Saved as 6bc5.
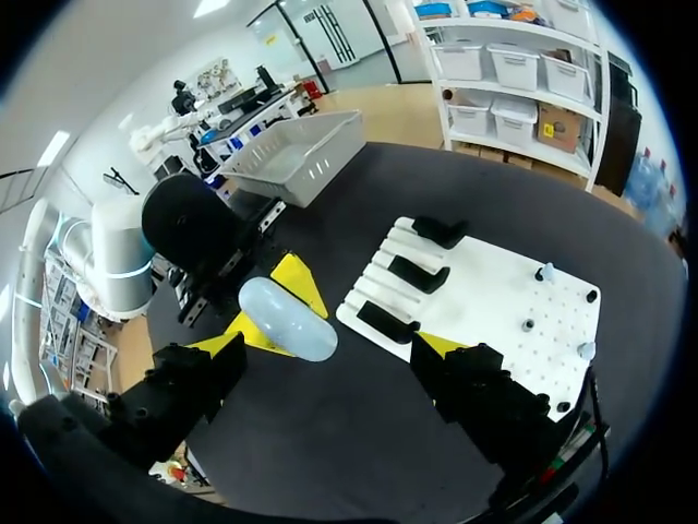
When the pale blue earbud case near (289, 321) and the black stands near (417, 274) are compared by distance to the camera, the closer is the pale blue earbud case.
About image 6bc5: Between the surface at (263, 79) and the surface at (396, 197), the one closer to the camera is the surface at (396, 197).
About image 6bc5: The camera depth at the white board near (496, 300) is 0.19 m.
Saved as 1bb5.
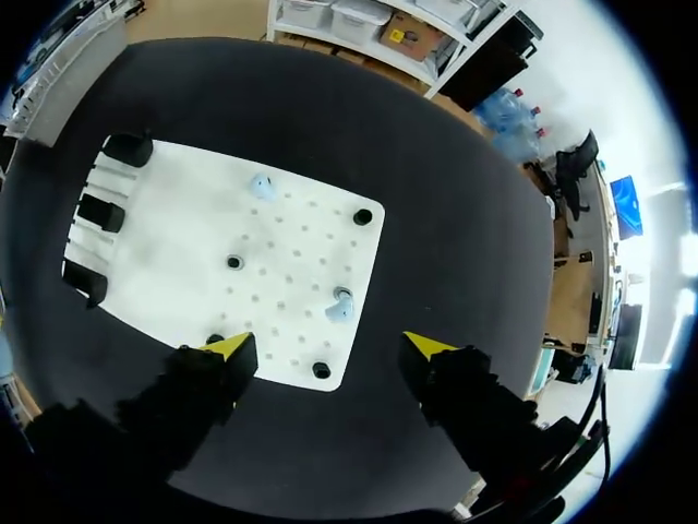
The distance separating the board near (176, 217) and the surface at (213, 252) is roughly 0.04 m.
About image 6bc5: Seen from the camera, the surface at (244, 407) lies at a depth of 0.23 m.
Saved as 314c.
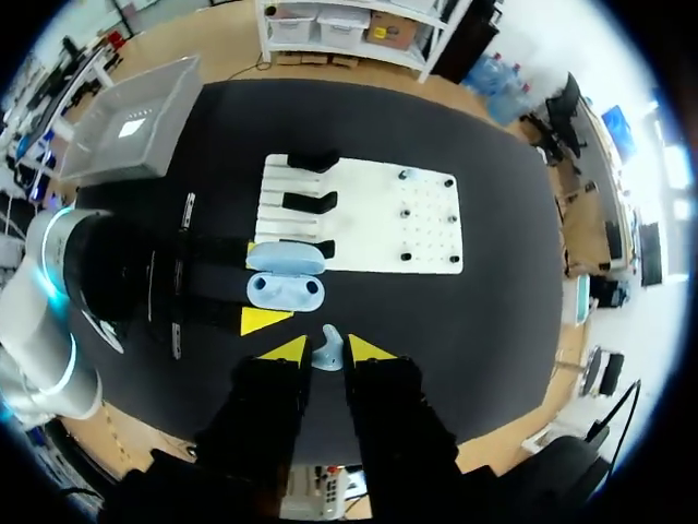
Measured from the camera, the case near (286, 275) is 0.14 m away.
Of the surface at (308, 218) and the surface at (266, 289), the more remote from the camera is the surface at (308, 218).
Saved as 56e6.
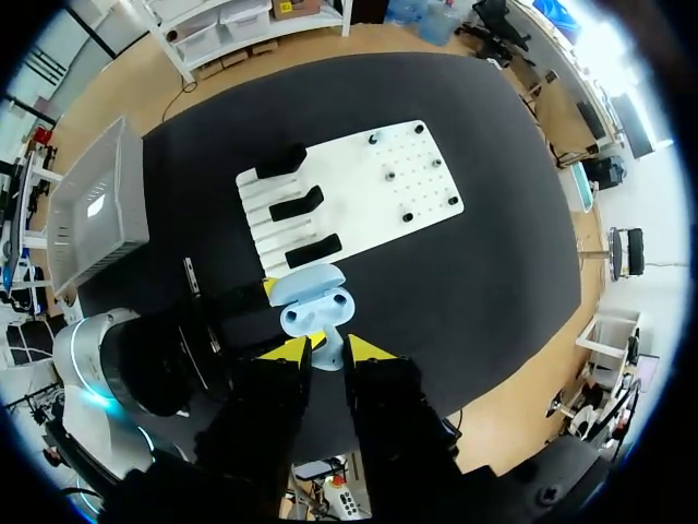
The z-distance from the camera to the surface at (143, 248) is 0.28 m.
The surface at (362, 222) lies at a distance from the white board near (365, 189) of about 0.04 m.
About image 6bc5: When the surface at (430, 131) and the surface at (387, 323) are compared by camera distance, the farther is the surface at (430, 131).
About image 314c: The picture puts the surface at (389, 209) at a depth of 0.31 m.
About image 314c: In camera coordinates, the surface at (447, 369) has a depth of 0.30 m.
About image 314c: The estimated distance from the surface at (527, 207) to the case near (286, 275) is 0.49 m.
